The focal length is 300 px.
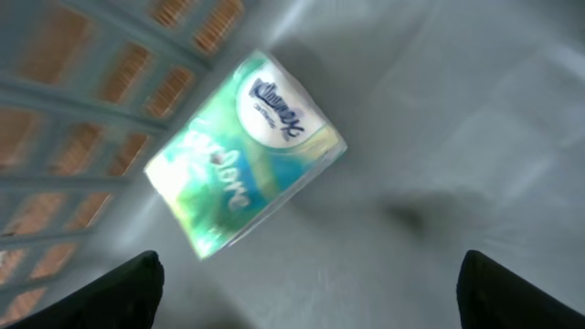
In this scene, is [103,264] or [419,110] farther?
[103,264]

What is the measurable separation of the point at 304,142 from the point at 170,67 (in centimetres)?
6.6

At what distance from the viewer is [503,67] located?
0.376ft

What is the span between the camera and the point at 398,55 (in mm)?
126

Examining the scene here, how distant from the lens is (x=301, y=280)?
14.0 centimetres

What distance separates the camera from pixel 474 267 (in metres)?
0.081

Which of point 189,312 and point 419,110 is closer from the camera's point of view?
point 419,110

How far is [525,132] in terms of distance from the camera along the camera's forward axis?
0.371ft

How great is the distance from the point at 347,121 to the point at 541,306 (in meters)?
0.091

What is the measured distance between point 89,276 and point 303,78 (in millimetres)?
168

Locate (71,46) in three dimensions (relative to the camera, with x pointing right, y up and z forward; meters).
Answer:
(-0.070, 0.038, 0.092)

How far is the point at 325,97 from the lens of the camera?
5.32 inches

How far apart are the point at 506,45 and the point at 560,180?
0.181ft

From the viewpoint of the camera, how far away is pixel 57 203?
12.9 centimetres

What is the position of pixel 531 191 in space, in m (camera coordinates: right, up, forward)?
(0.091, -0.010, 0.112)

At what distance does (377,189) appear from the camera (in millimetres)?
130

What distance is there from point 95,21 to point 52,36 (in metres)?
0.013

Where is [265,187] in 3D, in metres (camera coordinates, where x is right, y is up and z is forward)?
(-0.011, -0.009, 0.114)

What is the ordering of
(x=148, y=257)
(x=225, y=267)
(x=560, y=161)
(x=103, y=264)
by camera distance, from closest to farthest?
(x=148, y=257) < (x=560, y=161) < (x=225, y=267) < (x=103, y=264)

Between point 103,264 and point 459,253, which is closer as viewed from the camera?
point 459,253

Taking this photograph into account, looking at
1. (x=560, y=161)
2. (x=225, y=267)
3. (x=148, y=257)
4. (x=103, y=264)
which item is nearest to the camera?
(x=148, y=257)

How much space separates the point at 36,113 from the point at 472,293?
0.480 feet

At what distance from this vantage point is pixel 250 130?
4.52 inches
